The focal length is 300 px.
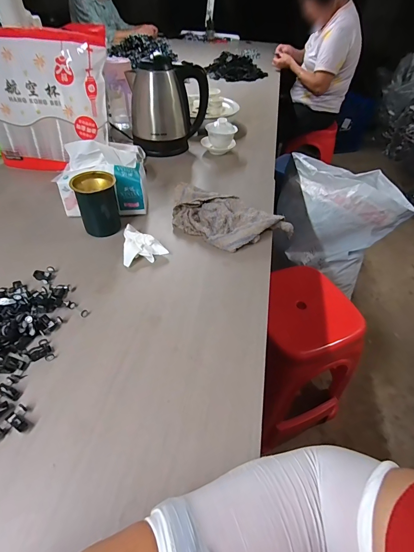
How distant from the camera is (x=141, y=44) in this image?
170.0 centimetres

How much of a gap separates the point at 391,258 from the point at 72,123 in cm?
167.9

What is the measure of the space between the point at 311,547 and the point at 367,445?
0.972 m

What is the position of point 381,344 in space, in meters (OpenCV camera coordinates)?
(0.749, 0.293, 1.294)

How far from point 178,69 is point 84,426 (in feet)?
2.645

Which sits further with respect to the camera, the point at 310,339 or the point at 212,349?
the point at 310,339

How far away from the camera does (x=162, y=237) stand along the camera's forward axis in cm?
59.1

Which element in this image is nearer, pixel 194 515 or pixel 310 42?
pixel 194 515

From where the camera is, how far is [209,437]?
343mm

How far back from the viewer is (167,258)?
1.807 ft

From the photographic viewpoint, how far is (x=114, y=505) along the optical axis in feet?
0.969

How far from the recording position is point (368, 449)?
1.017m

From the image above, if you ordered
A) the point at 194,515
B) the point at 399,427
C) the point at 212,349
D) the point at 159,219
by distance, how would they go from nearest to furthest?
the point at 194,515, the point at 212,349, the point at 159,219, the point at 399,427

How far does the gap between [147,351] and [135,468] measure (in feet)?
0.450

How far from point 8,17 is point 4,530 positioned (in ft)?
2.843

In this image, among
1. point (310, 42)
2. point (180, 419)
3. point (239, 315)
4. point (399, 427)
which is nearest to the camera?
point (180, 419)

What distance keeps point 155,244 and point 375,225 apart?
0.831m

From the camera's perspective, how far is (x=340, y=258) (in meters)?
1.086

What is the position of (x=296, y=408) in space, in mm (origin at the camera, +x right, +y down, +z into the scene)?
(348, 511, 1167)

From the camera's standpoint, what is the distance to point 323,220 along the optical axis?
1052mm

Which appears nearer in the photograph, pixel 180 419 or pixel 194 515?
pixel 194 515

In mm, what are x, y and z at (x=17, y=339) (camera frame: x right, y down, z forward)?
(-252, 84, 402)

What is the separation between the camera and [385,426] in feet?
3.466
